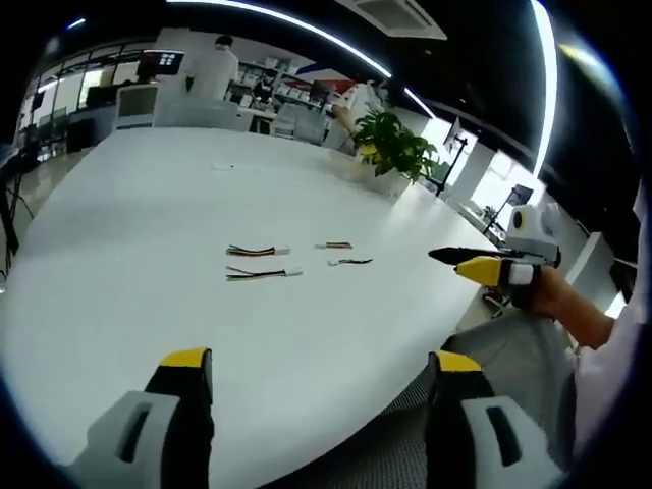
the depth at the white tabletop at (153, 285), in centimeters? 17.9 cm
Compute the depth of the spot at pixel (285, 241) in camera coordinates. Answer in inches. 13.2 in
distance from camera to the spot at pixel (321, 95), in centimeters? 340.0 cm
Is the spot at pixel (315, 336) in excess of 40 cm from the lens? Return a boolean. false
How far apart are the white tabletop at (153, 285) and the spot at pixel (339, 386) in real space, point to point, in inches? 8.9 in
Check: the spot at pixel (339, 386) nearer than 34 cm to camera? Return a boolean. true
